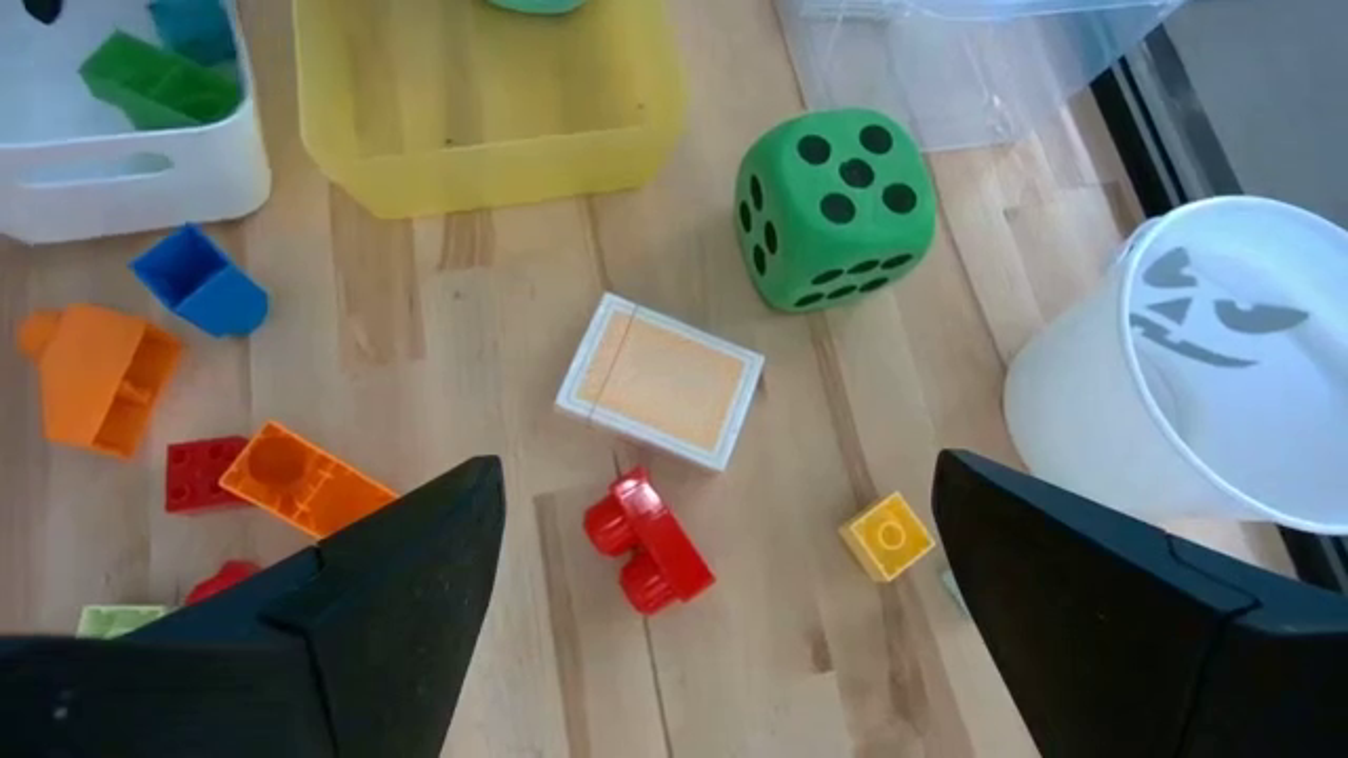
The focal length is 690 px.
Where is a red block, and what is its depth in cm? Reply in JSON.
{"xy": [635, 527], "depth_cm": 31.5}
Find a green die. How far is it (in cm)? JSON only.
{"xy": [835, 196], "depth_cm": 32.0}
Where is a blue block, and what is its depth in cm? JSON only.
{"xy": [184, 266], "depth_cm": 31.2}
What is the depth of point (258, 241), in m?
0.366
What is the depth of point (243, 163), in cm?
31.8
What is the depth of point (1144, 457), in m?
0.287
